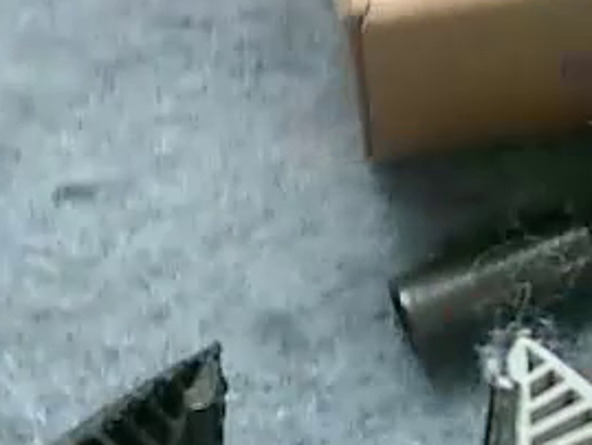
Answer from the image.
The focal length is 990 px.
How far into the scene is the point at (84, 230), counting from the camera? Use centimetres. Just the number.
19.8
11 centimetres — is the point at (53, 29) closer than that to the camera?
no
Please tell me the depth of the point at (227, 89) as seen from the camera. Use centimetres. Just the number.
20.7
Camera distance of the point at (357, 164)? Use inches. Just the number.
7.7
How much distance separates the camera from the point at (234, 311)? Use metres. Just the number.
0.186
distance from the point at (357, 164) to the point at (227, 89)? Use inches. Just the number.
1.3
